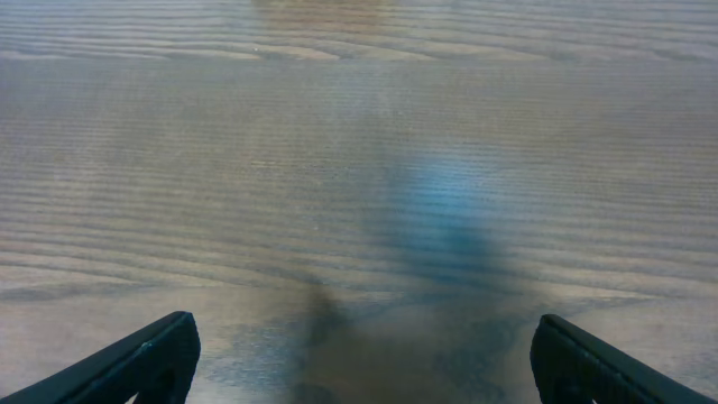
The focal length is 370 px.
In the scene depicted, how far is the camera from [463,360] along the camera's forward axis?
17.0 cm

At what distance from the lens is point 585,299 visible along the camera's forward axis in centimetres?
18.2

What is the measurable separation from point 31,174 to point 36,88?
8.8 centimetres

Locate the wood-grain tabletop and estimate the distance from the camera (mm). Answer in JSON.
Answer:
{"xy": [337, 135], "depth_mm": 241}

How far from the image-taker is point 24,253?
0.20 meters

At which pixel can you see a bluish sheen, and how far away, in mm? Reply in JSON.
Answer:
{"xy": [449, 208], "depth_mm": 211}

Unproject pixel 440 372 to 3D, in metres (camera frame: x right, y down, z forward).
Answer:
(0.036, 0.078, 0.168)

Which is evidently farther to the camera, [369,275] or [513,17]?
[513,17]

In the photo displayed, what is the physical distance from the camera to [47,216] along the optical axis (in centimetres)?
21.6

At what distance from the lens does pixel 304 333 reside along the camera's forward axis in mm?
178

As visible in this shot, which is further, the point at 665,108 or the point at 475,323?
the point at 665,108

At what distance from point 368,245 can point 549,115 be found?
154mm

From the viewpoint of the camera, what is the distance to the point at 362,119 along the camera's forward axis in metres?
0.25

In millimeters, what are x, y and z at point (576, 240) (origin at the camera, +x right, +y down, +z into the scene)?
(117, 21, 198)

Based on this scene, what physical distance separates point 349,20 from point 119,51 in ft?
0.62

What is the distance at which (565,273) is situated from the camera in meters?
0.19

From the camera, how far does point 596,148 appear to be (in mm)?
229

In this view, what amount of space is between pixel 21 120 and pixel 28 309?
150mm

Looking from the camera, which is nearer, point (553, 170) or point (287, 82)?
point (553, 170)
